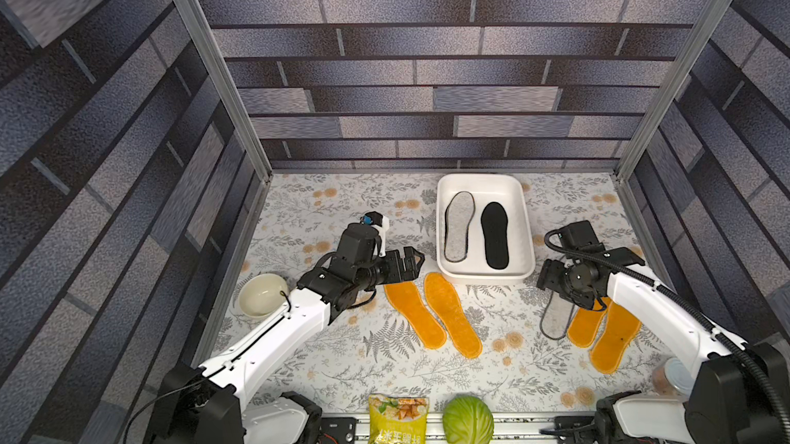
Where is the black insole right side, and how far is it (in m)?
(496, 237), 1.046 m
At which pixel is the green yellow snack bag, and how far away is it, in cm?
(397, 424), 73.1 cm
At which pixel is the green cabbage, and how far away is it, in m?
(467, 424), 0.704 m
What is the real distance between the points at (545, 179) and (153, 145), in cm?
104.9
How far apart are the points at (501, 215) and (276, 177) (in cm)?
73.2
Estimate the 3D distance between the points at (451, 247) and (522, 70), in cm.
51.7
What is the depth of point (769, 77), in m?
0.73
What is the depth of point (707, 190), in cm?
90.1
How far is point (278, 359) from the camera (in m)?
0.49
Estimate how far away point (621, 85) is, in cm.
104.3
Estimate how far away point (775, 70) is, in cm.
72.2
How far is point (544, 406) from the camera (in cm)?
79.5
